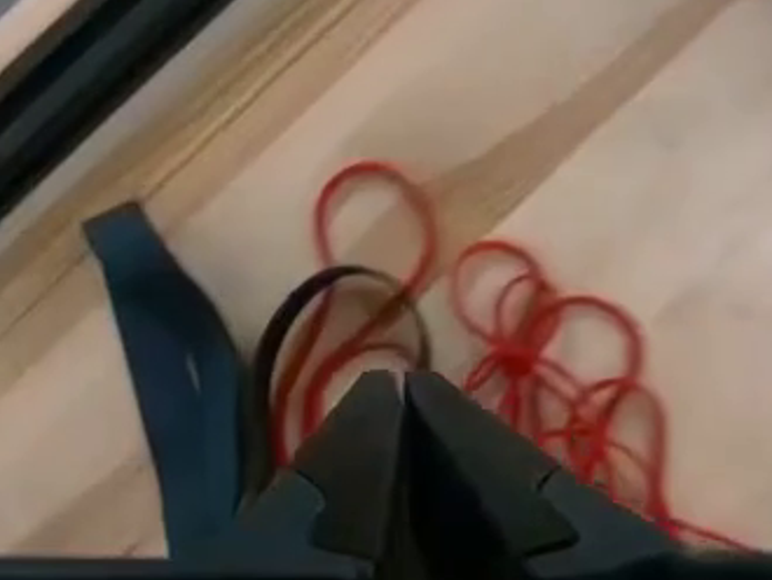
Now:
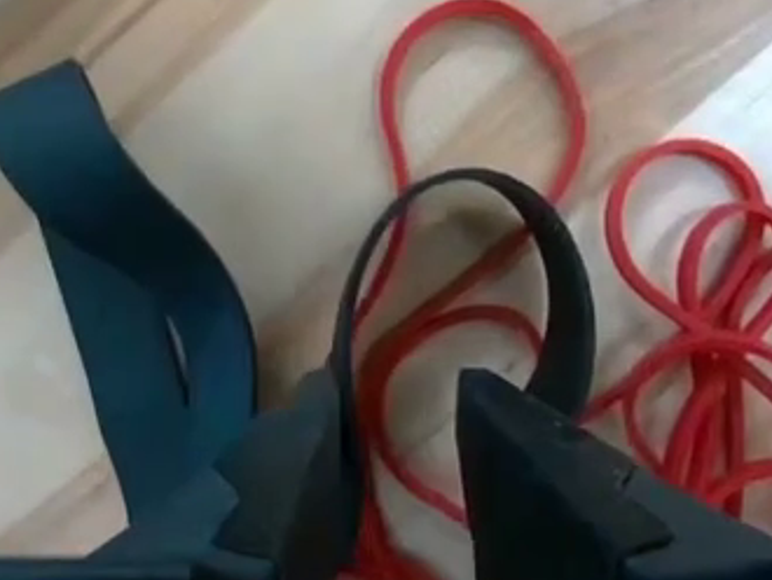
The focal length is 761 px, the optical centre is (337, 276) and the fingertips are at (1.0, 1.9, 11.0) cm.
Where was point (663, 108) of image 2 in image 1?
[481, 223]
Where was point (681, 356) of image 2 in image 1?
[499, 367]
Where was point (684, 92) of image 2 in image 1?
[493, 214]
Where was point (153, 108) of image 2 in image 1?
[182, 229]
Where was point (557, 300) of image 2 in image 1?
[422, 338]
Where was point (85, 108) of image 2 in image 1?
[145, 230]
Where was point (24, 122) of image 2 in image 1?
[110, 236]
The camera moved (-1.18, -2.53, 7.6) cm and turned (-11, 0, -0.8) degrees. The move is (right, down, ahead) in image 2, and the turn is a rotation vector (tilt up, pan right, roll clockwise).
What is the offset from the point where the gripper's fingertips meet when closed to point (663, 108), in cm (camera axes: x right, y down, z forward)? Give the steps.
Match in image 1: (481, 223)
Lens distortion: small
With the camera's turn undone = (481, 223) rotated by (11, 0, 0.8) degrees = (487, 74)
Disparity in x = 487 - 663 = -176 px
Pixels from centre = 487 - 337 = 150 px
Depth = (focal length * move right - pixels from centre * move ahead) / disparity = (761 * (-1.18) - 150 * 7.6) / (-176) = (-897.98 - 1140) / (-176) = -2037.98 / (-176) = 11.6 cm
Right of the camera = (x - centre x) * depth / focal length = (663 - 337) * 11.6 / 761 = 5.0 cm
Down from the camera = (y - centre y) * depth / focal length = (108 - 276) * 11.6 / 761 = -2.6 cm
From the fingertips = (right, down, depth) - fingertips = (5.0, -2.6, 11.6) - (1.0, 1.9, 11.0) = (4.0, -4.5, 0.6) cm
If I closed now, would that point be between the fingertips? no
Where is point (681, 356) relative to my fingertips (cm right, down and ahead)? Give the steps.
Match in image 1: (499, 367)
Lens distortion: small
With the camera's turn undone = (499, 367) rotated by (11, 0, 0.8) degrees = (498, 223)
Disparity in x = 498 - 681 = -183 px
Pixels from centre = 498 - 337 = 161 px
Depth = (focal length * move right - pixels from centre * move ahead) / disparity = (761 * (-1.18) - 161 * 7.6) / (-183) = (-897.98 - 1223.6) / (-183) = -2121.58 / (-183) = 11.6 cm
Right of the camera = (x - centre x) * depth / focal length = (681 - 337) * 11.6 / 761 = 5.2 cm
Down from the camera = (y - centre y) * depth / focal length = (356 - 276) * 11.6 / 761 = 1.2 cm
From the fingertips = (right, down, depth) - fingertips = (5.2, 1.2, 11.6) - (1.0, 1.9, 11.0) = (4.2, -0.7, 0.6) cm
If I closed now, would that point be between the fingertips? maybe
